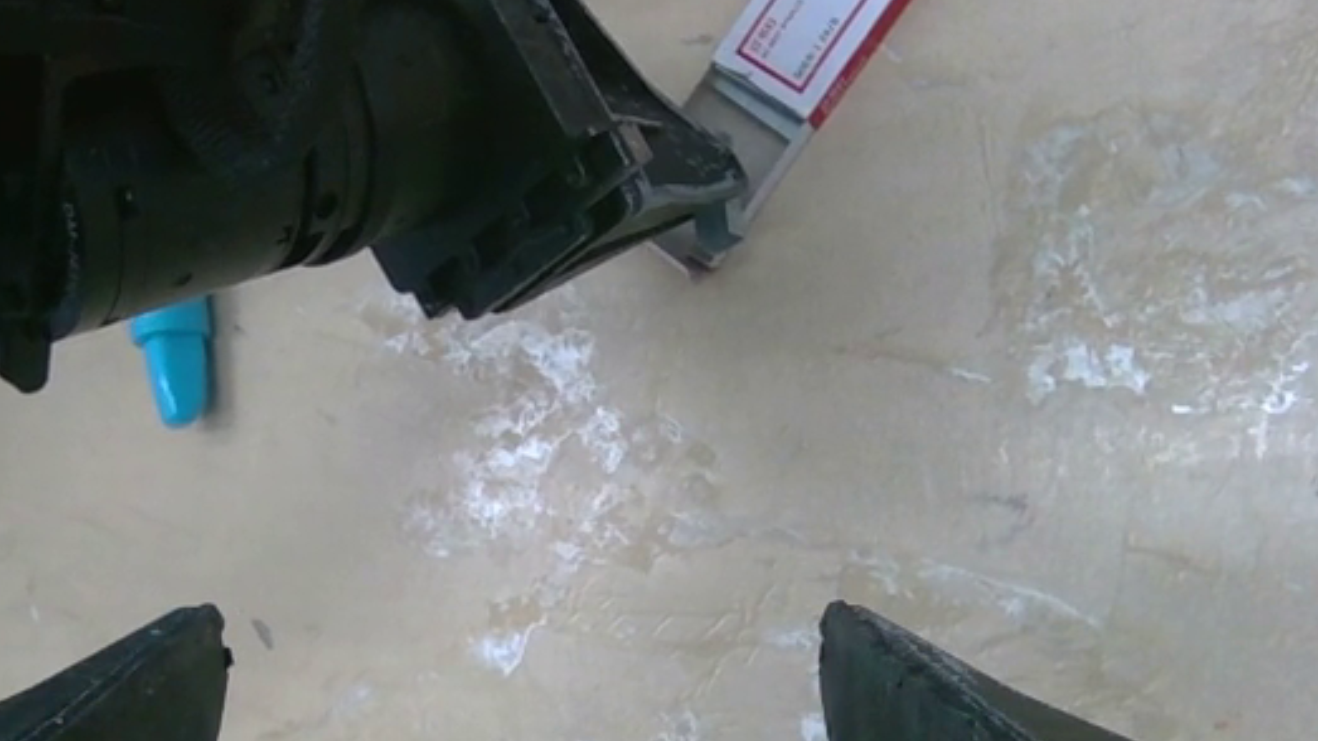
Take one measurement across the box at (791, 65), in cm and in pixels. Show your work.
Real span ≈ 4.0 cm
Edge pixels: (736, 26), (840, 100)
Apparent span = sqrt((840 - 736)^2 + (100 - 26)^2) = 128 px
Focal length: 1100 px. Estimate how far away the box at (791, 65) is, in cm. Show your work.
Depth = focal length * real span / apparent span = 1100 * 4.0 / 128 = 34.4 cm
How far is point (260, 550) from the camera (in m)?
0.443
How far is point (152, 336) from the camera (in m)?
0.444
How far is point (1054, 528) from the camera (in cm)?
29.5
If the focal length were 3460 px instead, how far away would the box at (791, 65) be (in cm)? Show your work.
Depth = focal length * real span / apparent span = 3460 * 4.0 / 128 = 108.1 cm
